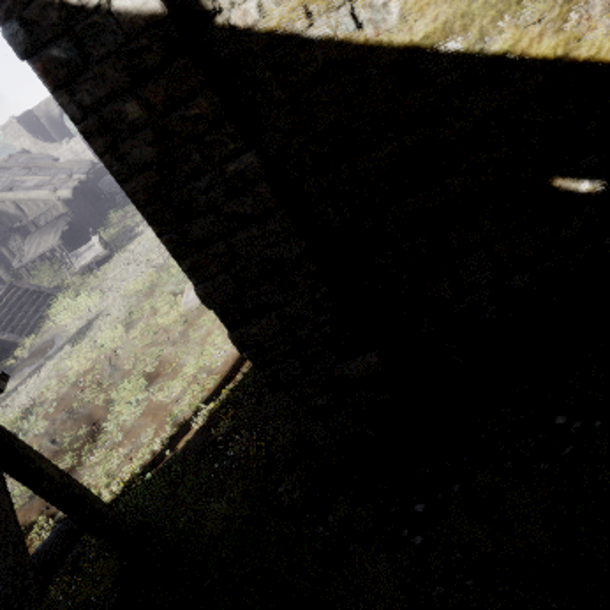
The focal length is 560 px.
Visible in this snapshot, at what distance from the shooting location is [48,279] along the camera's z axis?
27.9m

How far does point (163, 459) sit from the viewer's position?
37.0 feet

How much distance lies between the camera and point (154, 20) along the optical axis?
15.3 feet

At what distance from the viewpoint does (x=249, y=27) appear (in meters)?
4.98

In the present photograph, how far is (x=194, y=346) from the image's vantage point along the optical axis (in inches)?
579

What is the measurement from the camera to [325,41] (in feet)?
16.5

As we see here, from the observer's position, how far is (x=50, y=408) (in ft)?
50.8

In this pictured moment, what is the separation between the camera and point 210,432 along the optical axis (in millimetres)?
10927

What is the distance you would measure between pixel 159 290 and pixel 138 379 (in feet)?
13.2

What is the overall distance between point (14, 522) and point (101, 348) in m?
11.4

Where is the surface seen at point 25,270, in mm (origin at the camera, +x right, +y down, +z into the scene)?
(-14893, -1816, 29170)

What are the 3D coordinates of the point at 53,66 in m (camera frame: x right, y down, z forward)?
(-2.25, -2.13, 4.86)

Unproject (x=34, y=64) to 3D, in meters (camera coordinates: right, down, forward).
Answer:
(-2.43, -2.15, 4.85)

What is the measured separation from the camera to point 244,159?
5.31 m

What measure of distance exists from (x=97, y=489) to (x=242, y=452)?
12.9ft
